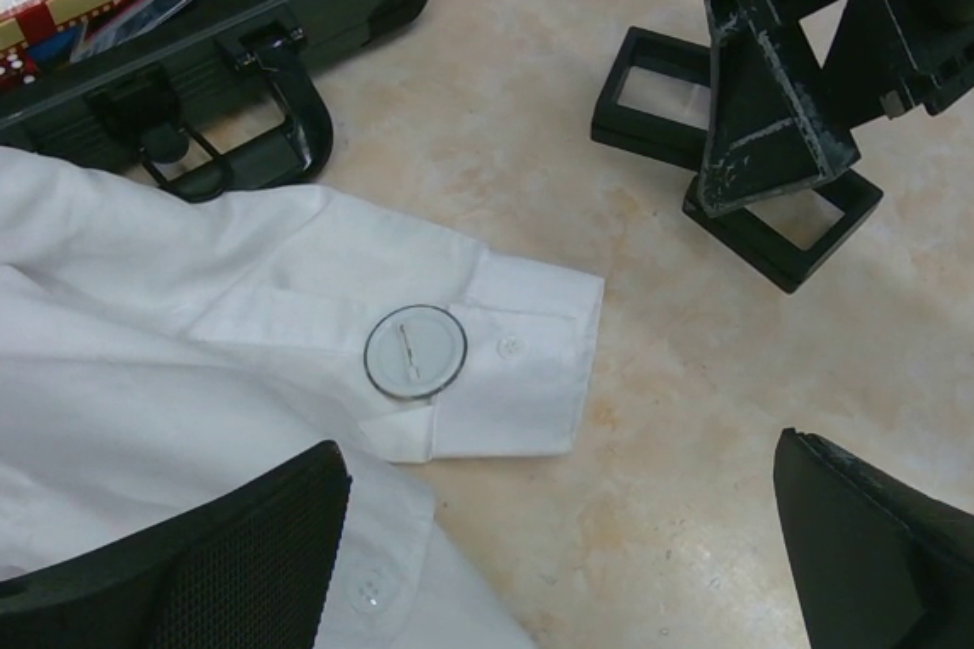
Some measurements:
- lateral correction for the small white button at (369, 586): Left
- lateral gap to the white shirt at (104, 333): 174 millimetres left
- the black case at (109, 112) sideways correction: 197 millimetres left
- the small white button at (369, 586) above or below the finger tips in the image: Below
